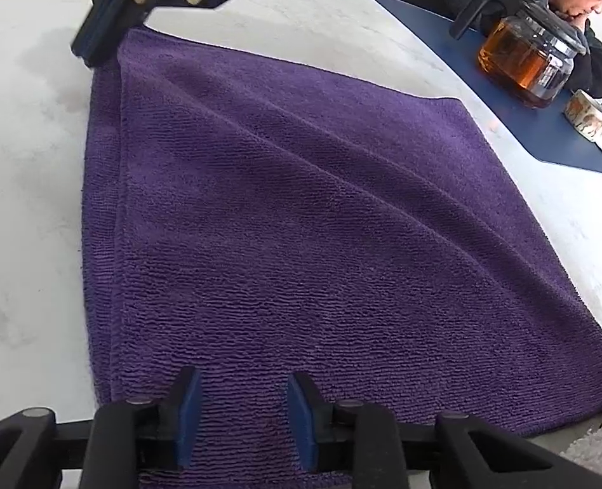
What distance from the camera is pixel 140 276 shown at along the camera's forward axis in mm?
183

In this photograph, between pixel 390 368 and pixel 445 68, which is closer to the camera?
pixel 390 368

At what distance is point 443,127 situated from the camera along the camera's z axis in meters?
0.402

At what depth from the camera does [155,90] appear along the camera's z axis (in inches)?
10.41

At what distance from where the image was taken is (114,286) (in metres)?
0.178

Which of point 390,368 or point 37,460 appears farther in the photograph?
point 390,368

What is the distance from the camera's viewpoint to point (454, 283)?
24.9 cm

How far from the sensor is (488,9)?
59.2cm

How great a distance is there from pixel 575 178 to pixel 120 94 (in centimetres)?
51.2

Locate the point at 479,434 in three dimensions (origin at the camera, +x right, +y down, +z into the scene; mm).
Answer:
(38, 38, 88)

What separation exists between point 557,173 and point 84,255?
0.501 meters

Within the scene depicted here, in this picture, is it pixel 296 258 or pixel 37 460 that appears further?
pixel 296 258

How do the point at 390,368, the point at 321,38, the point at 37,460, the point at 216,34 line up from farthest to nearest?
1. the point at 321,38
2. the point at 216,34
3. the point at 390,368
4. the point at 37,460

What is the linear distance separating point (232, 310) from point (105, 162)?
103 millimetres

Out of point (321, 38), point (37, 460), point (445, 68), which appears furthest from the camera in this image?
point (445, 68)

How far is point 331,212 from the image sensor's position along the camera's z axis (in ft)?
0.796

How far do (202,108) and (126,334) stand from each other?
0.151 meters

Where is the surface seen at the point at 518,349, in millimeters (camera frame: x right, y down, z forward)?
(122, 56, 241)

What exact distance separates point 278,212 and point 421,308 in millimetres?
85

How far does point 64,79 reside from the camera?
264 millimetres

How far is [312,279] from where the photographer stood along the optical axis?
0.698 ft

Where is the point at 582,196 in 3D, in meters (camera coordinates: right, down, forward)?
(0.333, -0.059, 0.487)

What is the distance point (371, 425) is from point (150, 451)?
4.7cm
